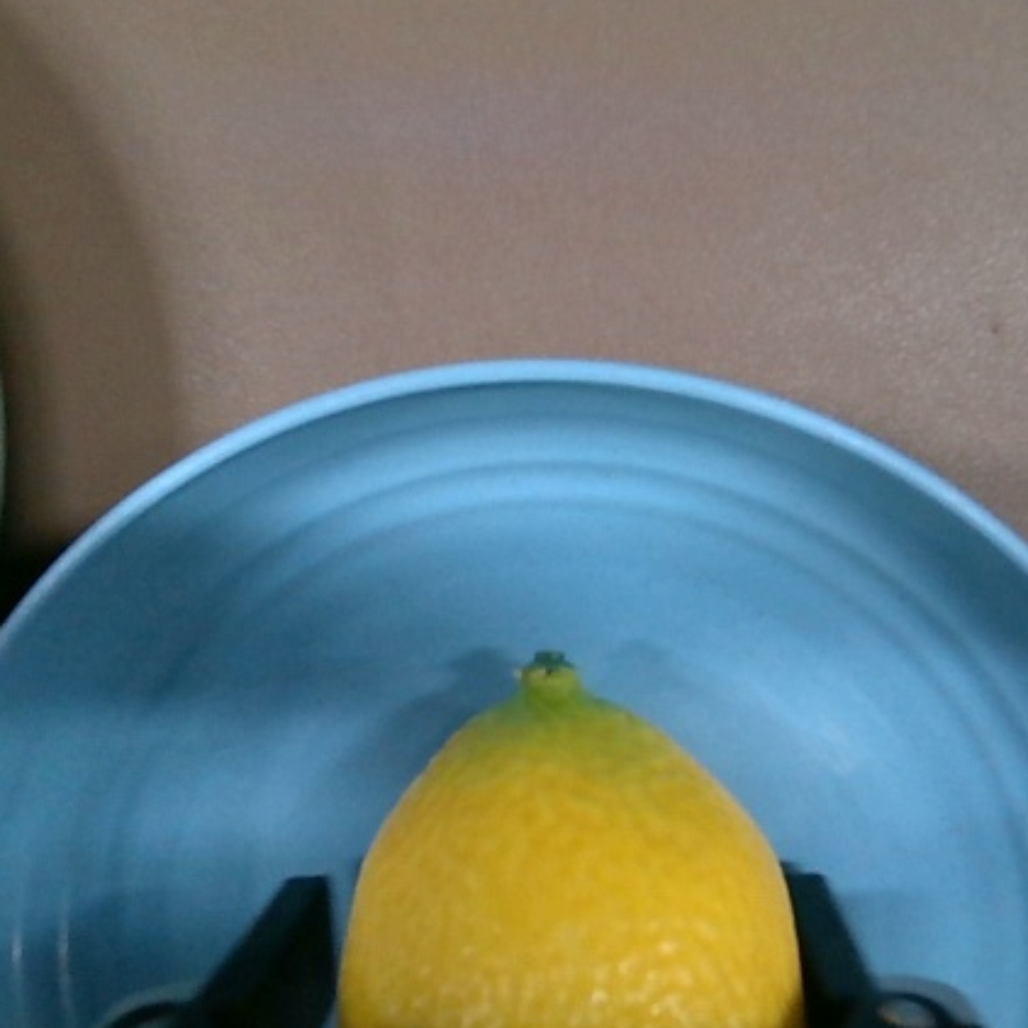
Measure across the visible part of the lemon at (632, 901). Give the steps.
Real size: about 5.1 cm
Edges: (354, 901), (788, 901)
Apparent size = 788 - 354 = 434 px
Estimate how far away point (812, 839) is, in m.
0.14
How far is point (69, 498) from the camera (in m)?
0.16
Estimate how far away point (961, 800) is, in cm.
14.1
